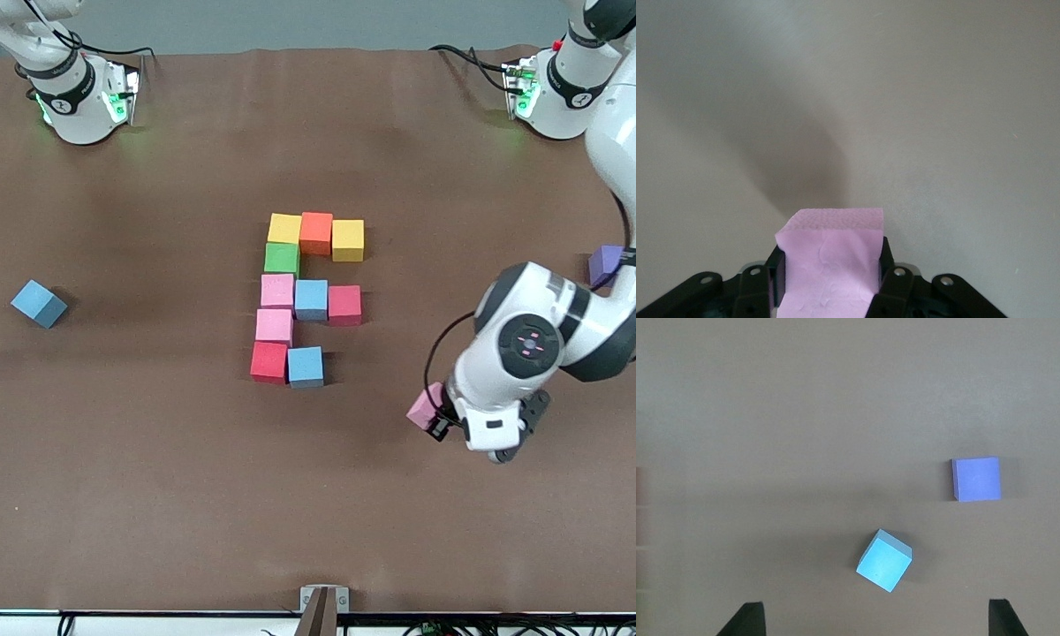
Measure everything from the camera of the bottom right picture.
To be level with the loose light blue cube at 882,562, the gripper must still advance 36.9 centimeters.
